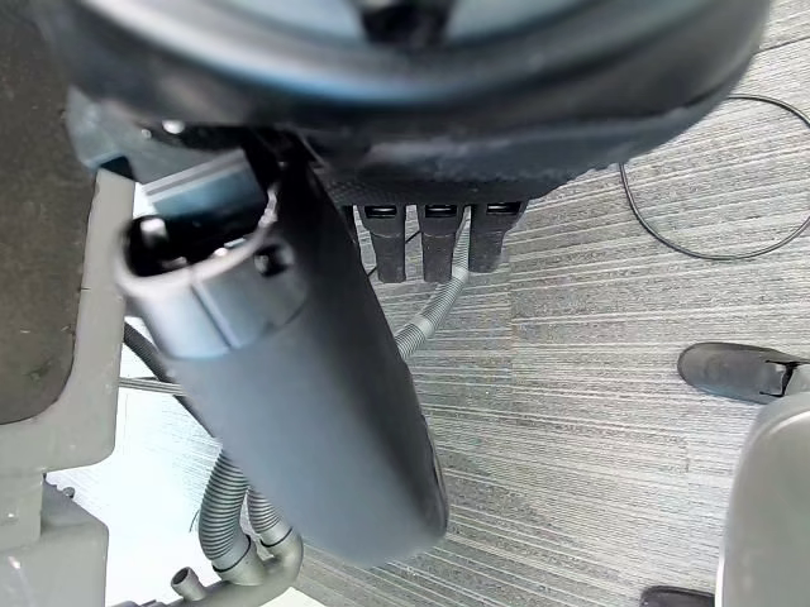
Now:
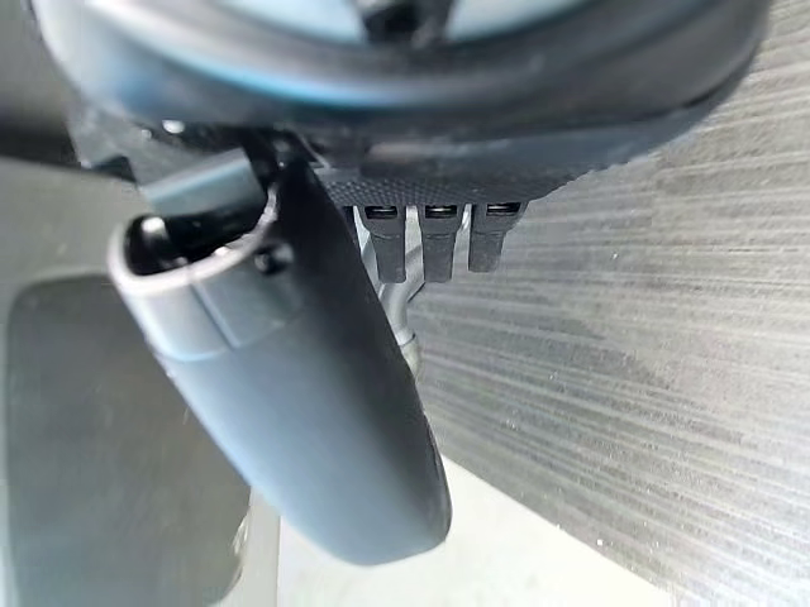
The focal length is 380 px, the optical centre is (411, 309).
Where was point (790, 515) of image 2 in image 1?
out of view
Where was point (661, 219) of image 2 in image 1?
[521, 362]
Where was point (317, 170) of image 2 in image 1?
on the gripper
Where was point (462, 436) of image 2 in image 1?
[361, 591]
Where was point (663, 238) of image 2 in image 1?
[525, 379]
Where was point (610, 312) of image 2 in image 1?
[491, 449]
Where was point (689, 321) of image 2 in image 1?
[557, 459]
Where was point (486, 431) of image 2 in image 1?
[386, 583]
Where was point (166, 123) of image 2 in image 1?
on the gripper
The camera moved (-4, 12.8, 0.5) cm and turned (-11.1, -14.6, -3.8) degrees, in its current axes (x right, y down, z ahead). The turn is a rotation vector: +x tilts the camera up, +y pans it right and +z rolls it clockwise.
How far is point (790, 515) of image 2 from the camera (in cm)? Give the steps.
Same point in image 1: out of view, so can't triangulate
Depth ≈ 48.1 cm
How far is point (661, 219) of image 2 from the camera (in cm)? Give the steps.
Same point in image 1: (521, 362)
Lens distortion: small
With the camera's turn undone = (521, 362) rotated by (11.1, 14.6, 3.8) degrees = (633, 301)
Shift in y = 301 − 219 = 82 px
Pixels from centre = 301 − 309 = -8 px
Depth = (focal length × move down − pixels from centre × move ahead) ÷ shift = (380 × 12.8 − (-8) × 0.5) ÷ 82 = (4864 − (-4)) ÷ 82 = 4868 ÷ 82 = 59.4 cm
